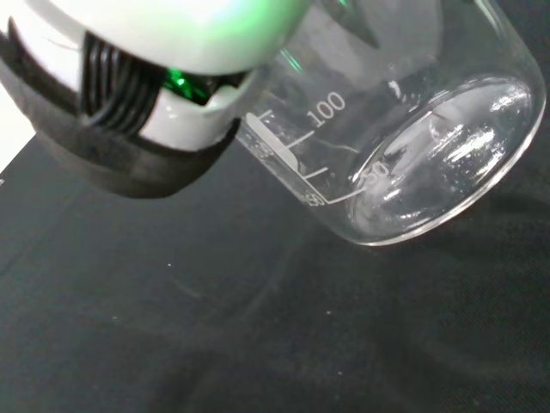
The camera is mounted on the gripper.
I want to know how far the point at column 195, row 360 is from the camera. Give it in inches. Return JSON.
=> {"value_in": 7}
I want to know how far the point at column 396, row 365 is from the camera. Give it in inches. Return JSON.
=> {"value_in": 5}
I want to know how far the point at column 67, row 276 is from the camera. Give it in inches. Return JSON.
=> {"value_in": 12}
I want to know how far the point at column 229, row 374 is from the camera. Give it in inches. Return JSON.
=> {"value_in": 7}
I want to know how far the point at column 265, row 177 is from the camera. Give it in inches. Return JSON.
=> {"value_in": 10}
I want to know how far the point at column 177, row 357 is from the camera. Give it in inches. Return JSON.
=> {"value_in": 8}
